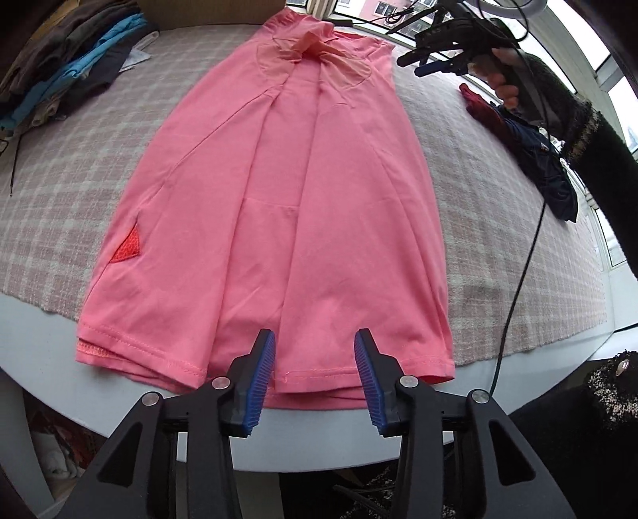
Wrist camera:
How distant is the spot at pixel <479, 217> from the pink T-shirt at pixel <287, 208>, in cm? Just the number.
21.3
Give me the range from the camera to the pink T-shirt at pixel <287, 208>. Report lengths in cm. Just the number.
16.8
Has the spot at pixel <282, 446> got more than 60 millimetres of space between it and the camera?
Yep.
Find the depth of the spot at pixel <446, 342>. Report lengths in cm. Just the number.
16.2
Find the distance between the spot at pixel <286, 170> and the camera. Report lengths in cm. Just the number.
17.9
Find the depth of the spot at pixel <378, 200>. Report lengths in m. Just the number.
0.185
